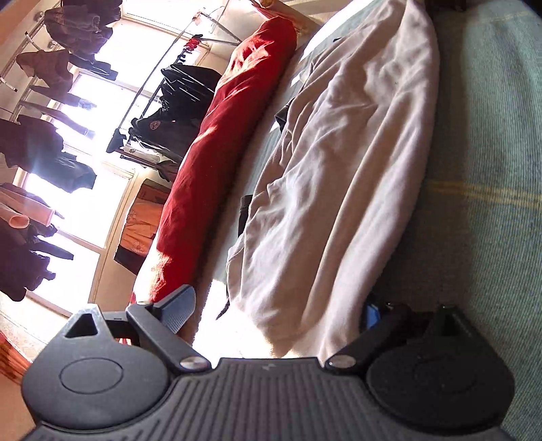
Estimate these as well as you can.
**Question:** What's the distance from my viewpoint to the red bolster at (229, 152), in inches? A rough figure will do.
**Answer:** around 24in

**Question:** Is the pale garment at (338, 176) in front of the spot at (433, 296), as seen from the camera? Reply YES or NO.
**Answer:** NO

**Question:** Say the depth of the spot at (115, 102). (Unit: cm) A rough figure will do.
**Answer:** around 192cm

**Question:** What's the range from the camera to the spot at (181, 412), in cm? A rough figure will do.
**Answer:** around 4cm

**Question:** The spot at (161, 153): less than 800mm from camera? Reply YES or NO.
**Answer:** NO

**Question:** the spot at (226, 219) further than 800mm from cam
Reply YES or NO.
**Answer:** NO

